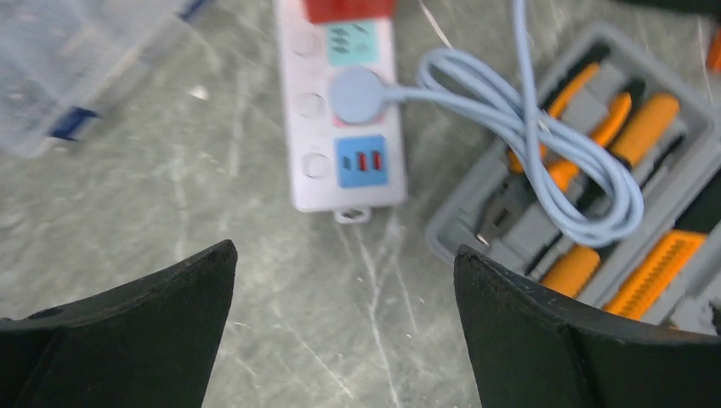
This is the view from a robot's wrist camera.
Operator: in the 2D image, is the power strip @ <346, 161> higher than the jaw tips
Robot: Yes.
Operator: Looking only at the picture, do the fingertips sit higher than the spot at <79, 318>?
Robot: Yes.
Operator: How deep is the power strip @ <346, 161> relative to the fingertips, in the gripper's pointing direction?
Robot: Approx. 102 mm.
